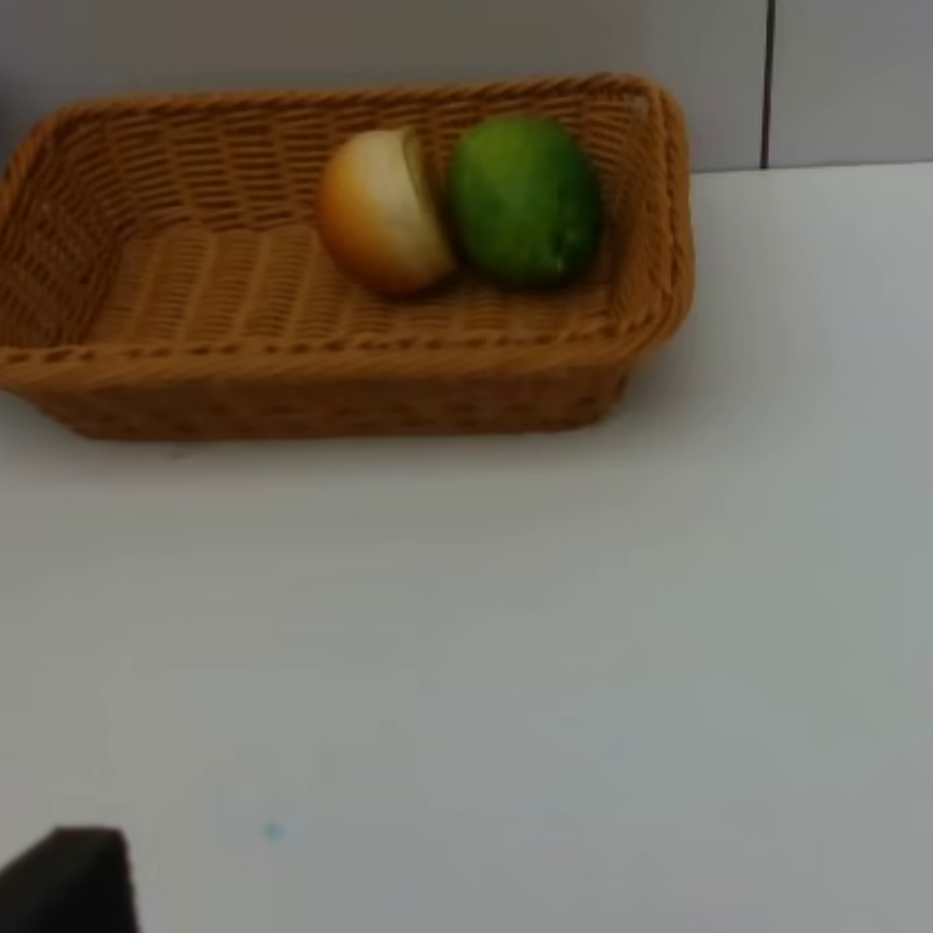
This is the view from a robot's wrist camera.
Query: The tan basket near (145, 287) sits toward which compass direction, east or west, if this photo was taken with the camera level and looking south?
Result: East
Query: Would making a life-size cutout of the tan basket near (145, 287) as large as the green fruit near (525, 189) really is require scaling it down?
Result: Yes
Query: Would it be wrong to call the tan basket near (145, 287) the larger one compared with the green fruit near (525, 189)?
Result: No
